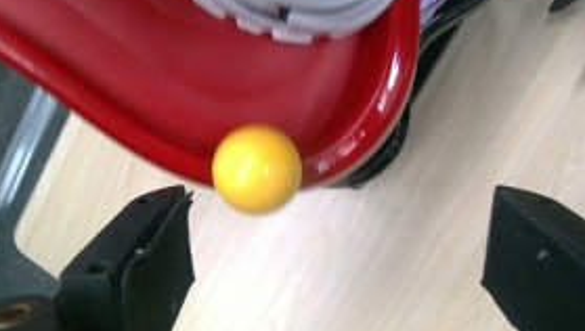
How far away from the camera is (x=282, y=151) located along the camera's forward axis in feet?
0.508

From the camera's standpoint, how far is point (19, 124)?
137.5 centimetres

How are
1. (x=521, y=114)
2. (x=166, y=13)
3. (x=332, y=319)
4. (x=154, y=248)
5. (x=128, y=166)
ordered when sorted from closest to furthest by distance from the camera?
(x=154, y=248) < (x=166, y=13) < (x=521, y=114) < (x=332, y=319) < (x=128, y=166)

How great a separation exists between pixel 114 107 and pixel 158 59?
0.082 ft

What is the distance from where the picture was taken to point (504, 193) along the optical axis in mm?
94

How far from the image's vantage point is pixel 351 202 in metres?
0.491

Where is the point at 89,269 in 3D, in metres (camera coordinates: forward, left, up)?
(0.068, 0.031, -0.016)

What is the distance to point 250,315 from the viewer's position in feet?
1.682

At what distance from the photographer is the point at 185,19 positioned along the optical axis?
0.573 ft

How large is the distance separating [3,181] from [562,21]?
4.887 ft

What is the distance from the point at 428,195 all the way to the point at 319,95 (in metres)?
0.317

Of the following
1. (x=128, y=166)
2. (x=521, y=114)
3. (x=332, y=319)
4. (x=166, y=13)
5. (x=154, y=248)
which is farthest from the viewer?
(x=128, y=166)

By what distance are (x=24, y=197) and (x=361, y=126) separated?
1.458 m

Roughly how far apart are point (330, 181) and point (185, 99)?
65mm

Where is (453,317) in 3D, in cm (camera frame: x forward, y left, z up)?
(46.6, -16.9, -15.9)

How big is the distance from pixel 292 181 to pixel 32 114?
56.79 inches

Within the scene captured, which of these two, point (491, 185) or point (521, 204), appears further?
point (491, 185)

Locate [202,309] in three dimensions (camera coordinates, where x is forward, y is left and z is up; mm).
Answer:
(525, 105, -168)

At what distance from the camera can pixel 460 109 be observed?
0.468 metres

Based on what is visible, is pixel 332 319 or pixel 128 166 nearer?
pixel 332 319

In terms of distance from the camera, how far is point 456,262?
46.7cm

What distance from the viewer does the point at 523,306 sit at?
0.282 feet

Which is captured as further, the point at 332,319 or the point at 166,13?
the point at 332,319
